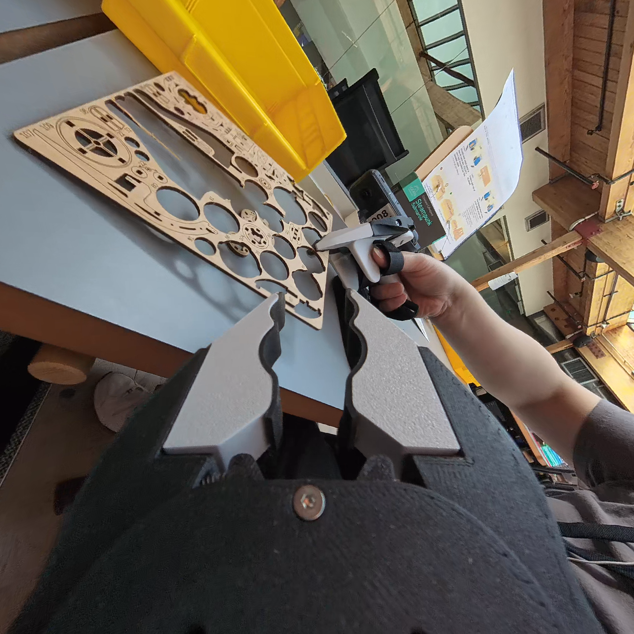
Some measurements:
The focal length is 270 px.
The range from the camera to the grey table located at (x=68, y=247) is 4.4 inches.
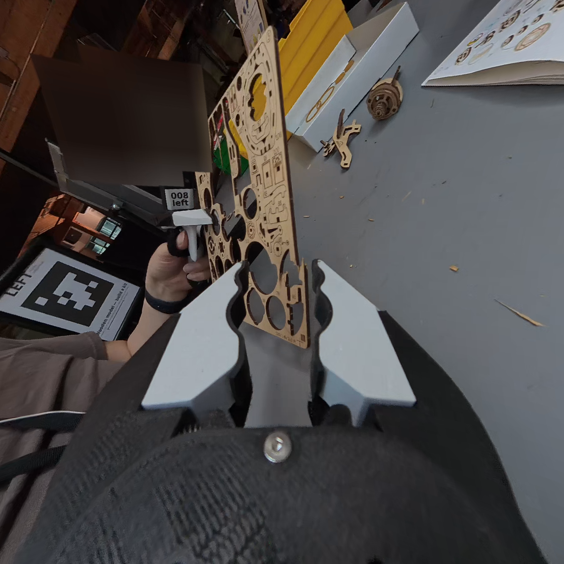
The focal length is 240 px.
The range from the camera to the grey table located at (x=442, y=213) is 5.8 inches.
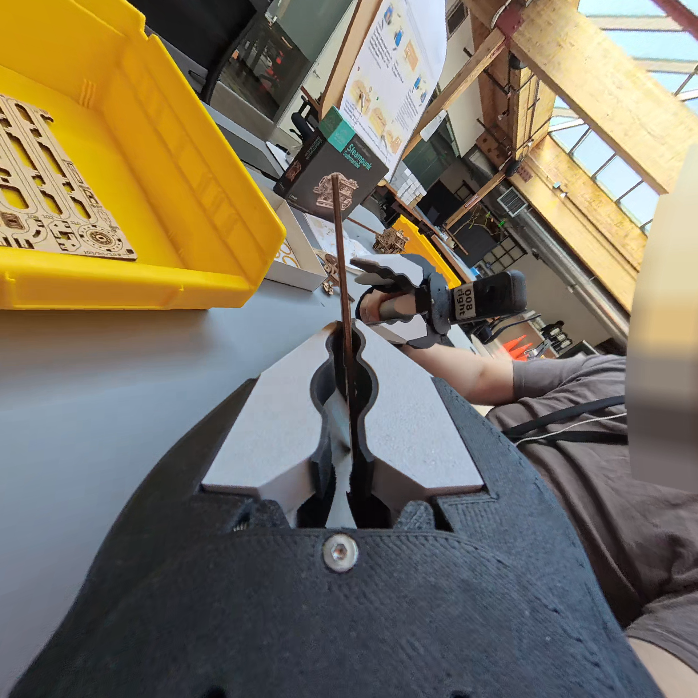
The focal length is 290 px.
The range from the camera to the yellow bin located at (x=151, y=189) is 11.2 inches.
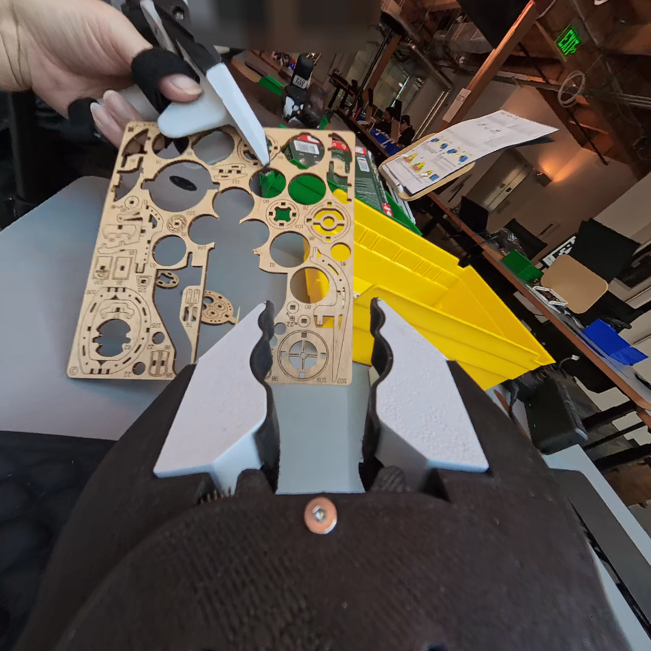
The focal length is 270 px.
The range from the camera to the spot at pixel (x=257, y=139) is 7.2 inches.
